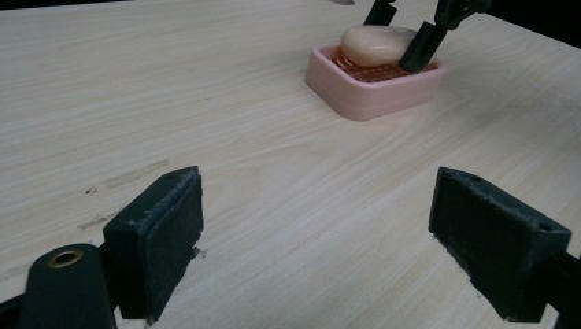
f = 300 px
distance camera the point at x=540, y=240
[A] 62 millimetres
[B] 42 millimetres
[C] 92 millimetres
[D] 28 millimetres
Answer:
[A] 62 millimetres
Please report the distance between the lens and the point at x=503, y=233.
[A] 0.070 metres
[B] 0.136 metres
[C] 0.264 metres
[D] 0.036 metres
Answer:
[A] 0.070 metres
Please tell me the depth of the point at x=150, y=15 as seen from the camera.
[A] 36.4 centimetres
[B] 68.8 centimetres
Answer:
[A] 36.4 centimetres
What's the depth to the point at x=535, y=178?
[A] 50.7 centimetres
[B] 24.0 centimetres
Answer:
[B] 24.0 centimetres
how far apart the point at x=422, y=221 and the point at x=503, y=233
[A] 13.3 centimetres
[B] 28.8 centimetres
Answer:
[A] 13.3 centimetres
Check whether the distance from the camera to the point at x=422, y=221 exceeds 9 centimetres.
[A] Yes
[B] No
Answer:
[A] Yes
